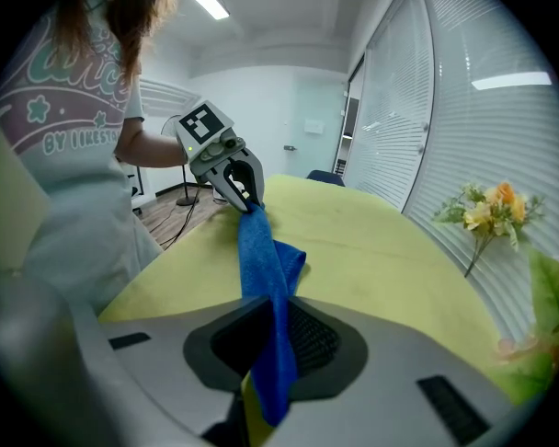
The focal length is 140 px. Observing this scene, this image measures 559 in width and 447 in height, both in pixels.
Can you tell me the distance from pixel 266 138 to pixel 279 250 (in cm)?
252.3

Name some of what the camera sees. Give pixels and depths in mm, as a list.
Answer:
- towel (261, 260): 143 mm

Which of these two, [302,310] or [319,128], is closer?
[302,310]

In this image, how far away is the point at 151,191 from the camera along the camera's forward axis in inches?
80.01

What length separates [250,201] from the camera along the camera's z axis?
0.804ft

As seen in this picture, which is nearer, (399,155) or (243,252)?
(243,252)

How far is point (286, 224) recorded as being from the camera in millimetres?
257

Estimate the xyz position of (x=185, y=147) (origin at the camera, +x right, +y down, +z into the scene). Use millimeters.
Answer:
(-139, -114, 169)

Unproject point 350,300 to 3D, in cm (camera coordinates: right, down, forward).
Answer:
(7.7, 8.2, 12.9)

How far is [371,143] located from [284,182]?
0.825 metres

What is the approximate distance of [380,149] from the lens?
28.41 inches

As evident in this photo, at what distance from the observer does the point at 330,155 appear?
211.2 cm

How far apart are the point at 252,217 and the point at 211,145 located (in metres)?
0.139

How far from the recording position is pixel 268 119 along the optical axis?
202.8 centimetres

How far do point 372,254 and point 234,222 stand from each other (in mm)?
245

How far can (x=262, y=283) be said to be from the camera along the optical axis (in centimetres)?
12.6

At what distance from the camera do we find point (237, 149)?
22.4 cm

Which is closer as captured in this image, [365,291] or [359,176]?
[365,291]
